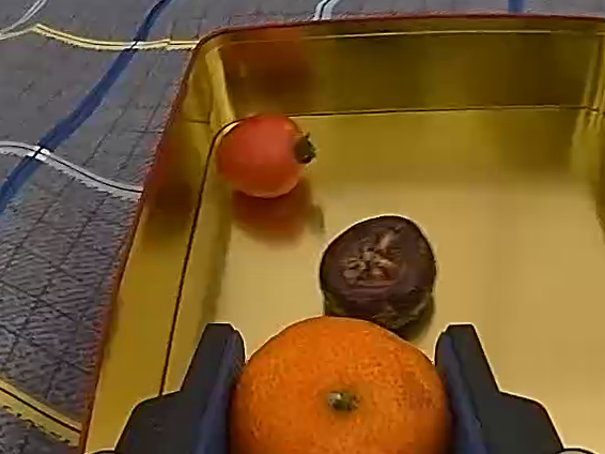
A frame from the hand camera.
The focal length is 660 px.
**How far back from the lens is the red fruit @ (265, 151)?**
9.4 inches

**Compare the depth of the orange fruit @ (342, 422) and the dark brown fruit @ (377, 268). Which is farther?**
The dark brown fruit

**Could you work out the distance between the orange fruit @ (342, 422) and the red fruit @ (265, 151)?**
6.1 inches

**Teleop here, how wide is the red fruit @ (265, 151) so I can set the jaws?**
1.3 inches

